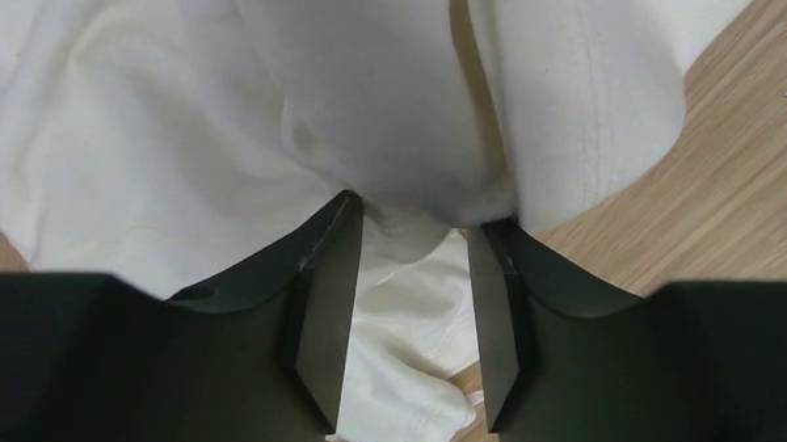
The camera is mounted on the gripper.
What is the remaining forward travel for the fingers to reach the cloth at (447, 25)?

0.9 inches.

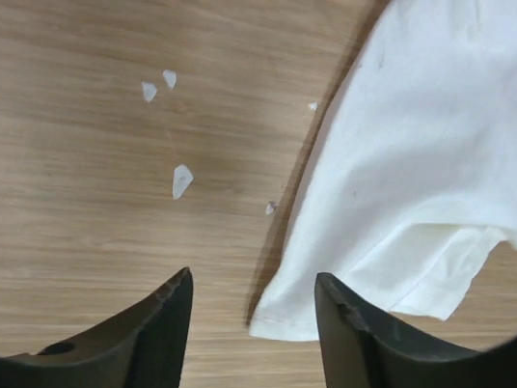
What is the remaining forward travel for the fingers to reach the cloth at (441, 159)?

2.4 inches.

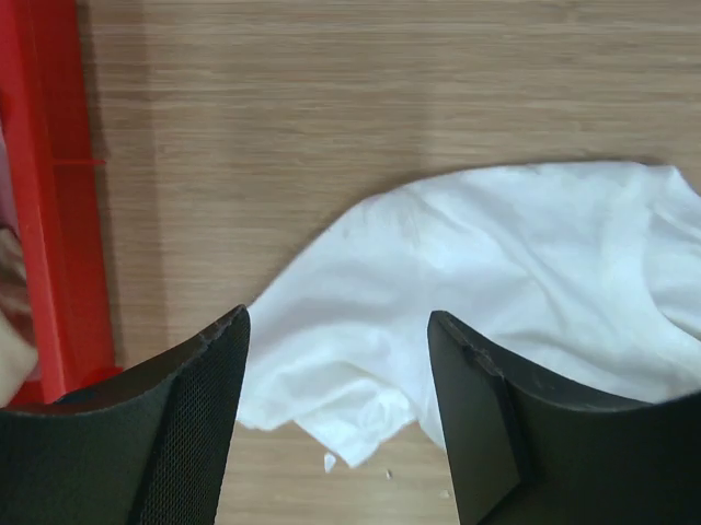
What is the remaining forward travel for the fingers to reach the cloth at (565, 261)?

3.7 inches.

